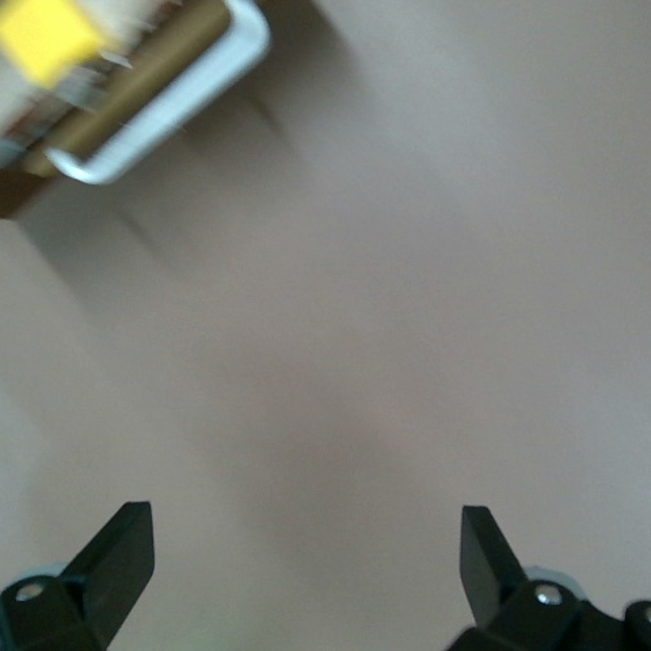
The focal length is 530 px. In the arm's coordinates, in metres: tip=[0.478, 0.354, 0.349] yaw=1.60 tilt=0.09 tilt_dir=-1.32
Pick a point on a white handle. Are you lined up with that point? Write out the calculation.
White handle: at (244, 44)
Where the gripper would land: (363, 339)
Offset right in the image ≈ -0.071 m
Offset up in the image ≈ 0.225 m
Image right, in the arm's axes = (cos(yaw), sin(yaw)) = (cos(1.60), sin(1.60)) = (-0.029, 1.000)
Image up, in the arm's axes = (-sin(yaw), cos(yaw)) = (-1.000, -0.029)
Move = offset right * image right + offset up * image up = -0.071 * (-0.029, 1.000) + 0.225 * (-1.000, -0.029) = (-0.223, -0.078) m
Goal = tip + move = (0.478, 0.354) + (-0.223, -0.078) = (0.255, 0.276) m
Distance to move = sqrt((-0.223)^2 + (-0.078)^2) = 0.236 m
Lined up (within 0.02 m)? 0.236 >= 0.02, so no
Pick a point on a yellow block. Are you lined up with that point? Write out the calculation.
Yellow block: at (46, 37)
Where the gripper would land: (363, 339)
Offset right in the image ≈ -0.201 m
Offset up in the image ≈ 0.229 m
Image right, in the arm's axes = (cos(yaw), sin(yaw)) = (cos(1.60), sin(1.60)) = (-0.029, 1.000)
Image up, in the arm's axes = (-sin(yaw), cos(yaw)) = (-1.000, -0.029)
Move = offset right * image right + offset up * image up = -0.201 * (-0.029, 1.000) + 0.229 * (-1.000, -0.029) = (-0.223, -0.208) m
Goal = tip + move = (0.478, 0.354) + (-0.223, -0.208) = (0.255, 0.146) m
Distance to move = sqrt((-0.223)^2 + (-0.208)^2) = 0.305 m
Lined up (within 0.02 m)? 0.305 >= 0.02, so no
